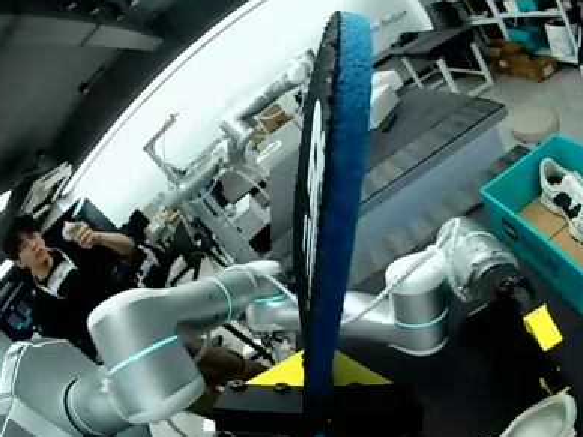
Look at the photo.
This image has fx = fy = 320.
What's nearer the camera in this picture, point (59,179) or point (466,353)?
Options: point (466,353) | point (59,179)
point (466,353)
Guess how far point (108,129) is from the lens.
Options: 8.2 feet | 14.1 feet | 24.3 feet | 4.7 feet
14.1 feet
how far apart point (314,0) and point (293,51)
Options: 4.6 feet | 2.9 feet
2.9 feet
